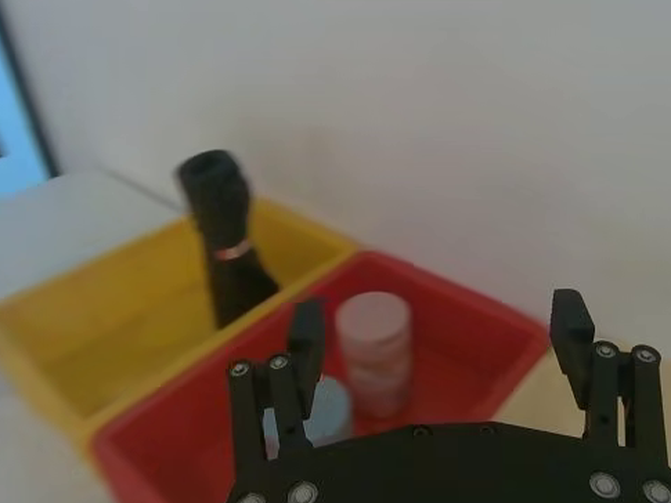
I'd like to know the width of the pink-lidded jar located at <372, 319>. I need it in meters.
0.046 meters
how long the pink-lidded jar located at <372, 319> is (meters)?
0.087 meters
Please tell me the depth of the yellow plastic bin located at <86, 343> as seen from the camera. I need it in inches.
18.2 inches
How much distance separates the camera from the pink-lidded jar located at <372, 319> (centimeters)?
36.7 centimeters
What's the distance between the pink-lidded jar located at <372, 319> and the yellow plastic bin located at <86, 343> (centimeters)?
27.4 centimeters
